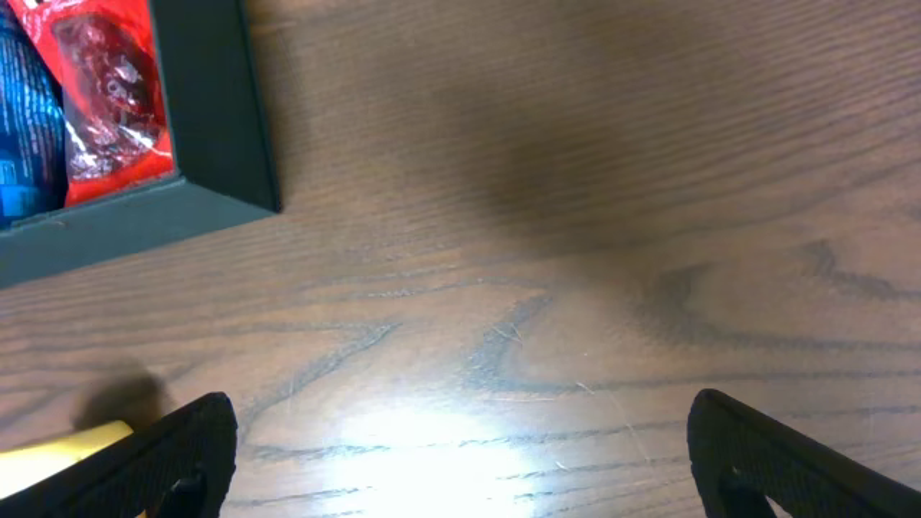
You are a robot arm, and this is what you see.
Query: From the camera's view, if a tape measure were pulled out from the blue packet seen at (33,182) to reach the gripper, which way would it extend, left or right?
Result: right
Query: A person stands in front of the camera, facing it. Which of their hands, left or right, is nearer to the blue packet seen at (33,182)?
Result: right
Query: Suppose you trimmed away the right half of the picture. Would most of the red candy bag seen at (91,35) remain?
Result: yes
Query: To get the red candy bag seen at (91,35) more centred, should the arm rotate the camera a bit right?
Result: no
